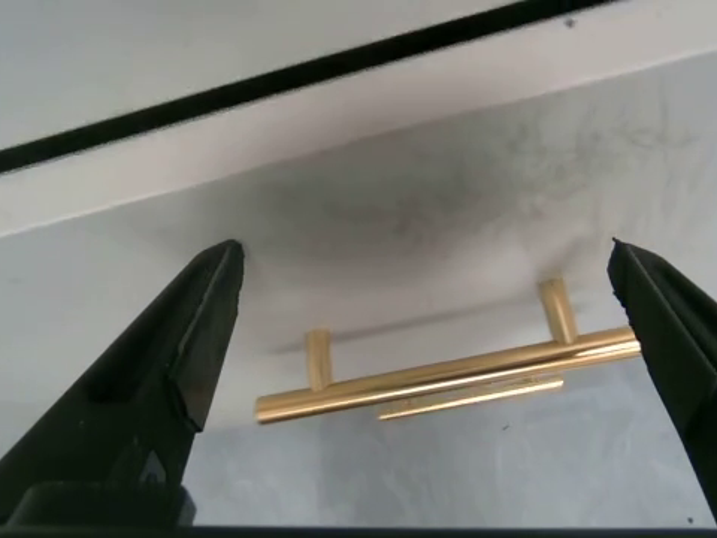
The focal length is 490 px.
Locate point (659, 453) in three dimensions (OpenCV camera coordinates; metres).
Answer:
(0.336, 0.206, 0.520)

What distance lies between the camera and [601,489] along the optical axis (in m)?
0.535

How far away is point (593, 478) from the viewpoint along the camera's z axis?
0.542 meters

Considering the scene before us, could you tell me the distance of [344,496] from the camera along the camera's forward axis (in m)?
0.630

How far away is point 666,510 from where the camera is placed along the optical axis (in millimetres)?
510

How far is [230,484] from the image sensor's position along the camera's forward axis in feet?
2.219

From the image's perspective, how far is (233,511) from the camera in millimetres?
667

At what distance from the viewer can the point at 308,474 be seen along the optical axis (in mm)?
658

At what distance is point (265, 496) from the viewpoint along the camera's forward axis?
0.664 m

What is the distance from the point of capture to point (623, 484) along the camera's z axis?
20.65 inches

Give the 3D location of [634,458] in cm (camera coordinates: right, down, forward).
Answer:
(31.2, 21.4, 52.9)
